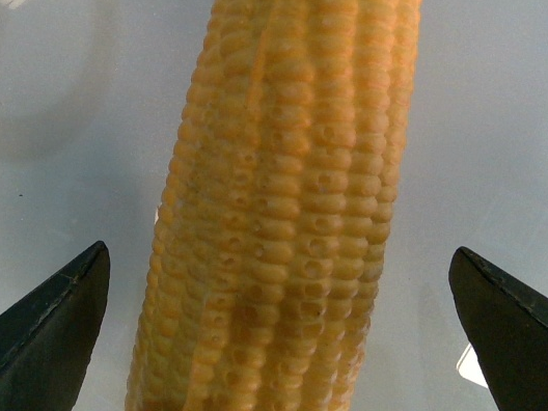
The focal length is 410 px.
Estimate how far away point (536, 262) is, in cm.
12.4
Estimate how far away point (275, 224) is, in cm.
7.1
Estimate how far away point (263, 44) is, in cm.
7.2
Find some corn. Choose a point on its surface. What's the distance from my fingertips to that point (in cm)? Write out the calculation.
Where the fingertips would meet: at (277, 259), depth ≈ 10.0 cm
Corn: at (273, 224), depth ≈ 7.1 cm
Ahead = object depth - fingertip depth = 7.1 - 10.0 = -2.9 cm
Right of the fingertips ≈ -0.3 cm
Down from the fingertips ≈ -1.3 cm
Total distance = √(ahead² + right² + down²) = √((-2.9)² + (-0.3)² + (-1.3)²) = 3.2 cm
